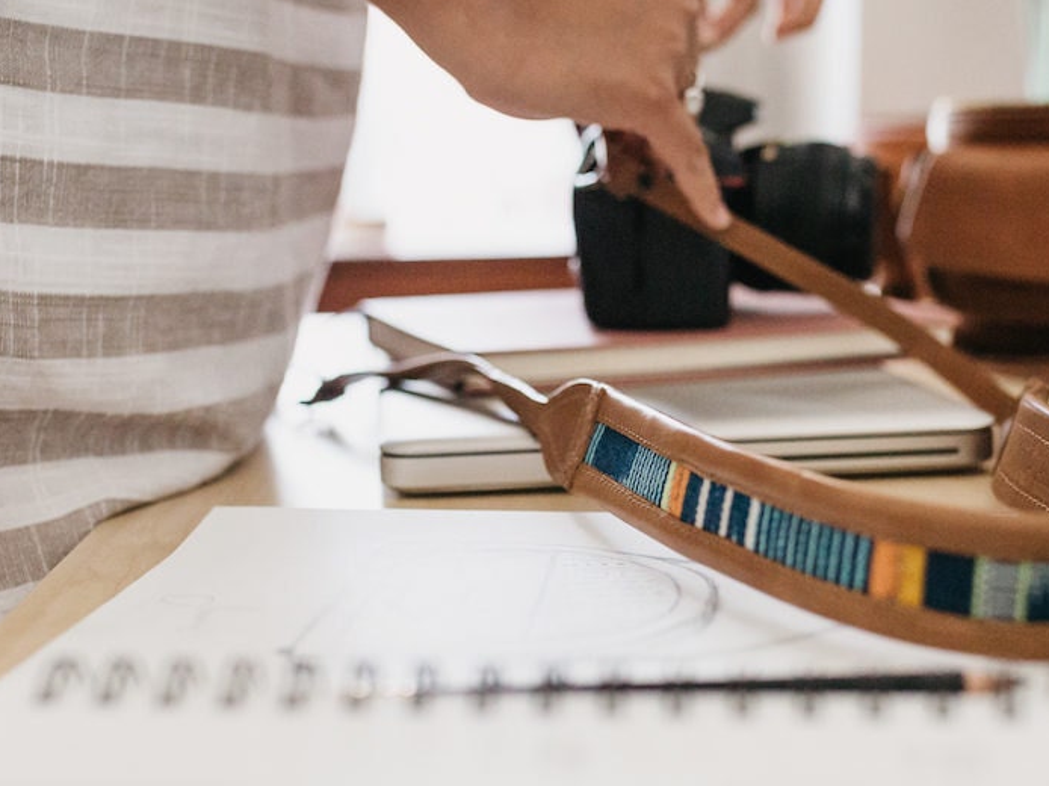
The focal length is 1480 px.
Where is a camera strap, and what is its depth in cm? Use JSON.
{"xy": [866, 535], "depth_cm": 38.6}
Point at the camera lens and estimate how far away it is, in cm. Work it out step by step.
Pixel: (809, 206)
Endpoints: (745, 176), (874, 233)
Apparent span = sqrt((874 - 745)**2 + (233 - 176)**2) = 141 px
Real span ~ 7.4 cm
Distance from the camera = focal length * real span / apparent span = 1480 * 7.4 / 141 = 77.7 cm
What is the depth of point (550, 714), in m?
0.32
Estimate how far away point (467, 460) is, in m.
0.54
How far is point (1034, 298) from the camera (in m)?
0.80
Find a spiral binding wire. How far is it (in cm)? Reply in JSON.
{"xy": [621, 688], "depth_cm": 33.0}
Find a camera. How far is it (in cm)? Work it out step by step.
Pixel: (696, 266)
Endpoints: (581, 274), (874, 173)
Apparent span = sqrt((874 - 581)**2 + (274 - 173)**2) = 310 px
Real span ~ 15.2 cm
Distance from the camera = focal length * real span / apparent span = 1480 * 15.2 / 310 = 72.6 cm
